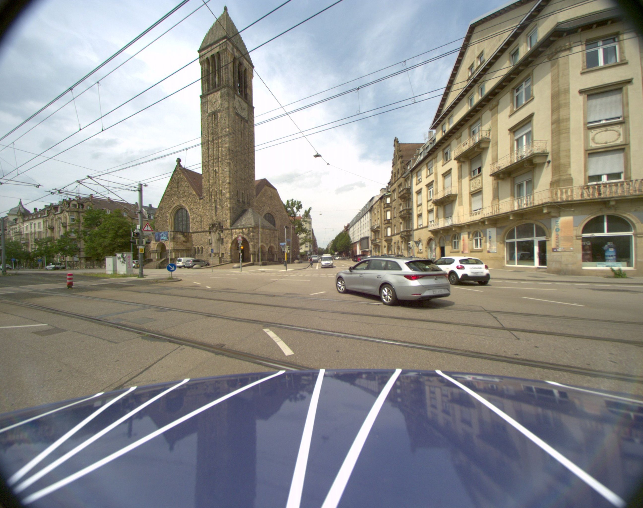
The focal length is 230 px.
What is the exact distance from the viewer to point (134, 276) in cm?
1943

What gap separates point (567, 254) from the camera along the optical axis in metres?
14.4

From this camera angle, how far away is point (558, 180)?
47.6 ft

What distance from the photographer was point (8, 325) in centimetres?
593

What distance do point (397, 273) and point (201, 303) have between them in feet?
22.4

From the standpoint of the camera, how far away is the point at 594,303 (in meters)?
7.07

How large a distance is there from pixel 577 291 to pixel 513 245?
12.2m

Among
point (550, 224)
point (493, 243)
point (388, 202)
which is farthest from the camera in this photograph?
point (388, 202)

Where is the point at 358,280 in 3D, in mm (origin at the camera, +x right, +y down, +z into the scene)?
(1267, 836, 7950)

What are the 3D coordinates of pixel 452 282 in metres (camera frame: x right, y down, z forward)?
(3.25, 0.65, 5.65)

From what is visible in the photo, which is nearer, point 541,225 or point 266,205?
point 541,225

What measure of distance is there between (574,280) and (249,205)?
146 ft

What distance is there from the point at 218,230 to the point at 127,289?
31508 millimetres

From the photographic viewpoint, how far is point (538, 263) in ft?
53.4

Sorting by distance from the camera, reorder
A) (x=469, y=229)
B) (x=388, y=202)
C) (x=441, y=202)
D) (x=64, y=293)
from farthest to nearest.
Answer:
1. (x=388, y=202)
2. (x=441, y=202)
3. (x=469, y=229)
4. (x=64, y=293)

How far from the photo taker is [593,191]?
13.6 meters

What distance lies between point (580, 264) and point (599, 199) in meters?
3.96

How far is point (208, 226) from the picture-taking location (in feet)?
140

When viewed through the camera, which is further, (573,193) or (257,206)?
(257,206)

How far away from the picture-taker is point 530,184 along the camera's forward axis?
17.2 m

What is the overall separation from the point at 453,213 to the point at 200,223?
42.8 meters

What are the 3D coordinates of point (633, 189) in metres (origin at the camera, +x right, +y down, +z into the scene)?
(17.95, -3.84, 13.06)

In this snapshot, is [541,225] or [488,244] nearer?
[541,225]
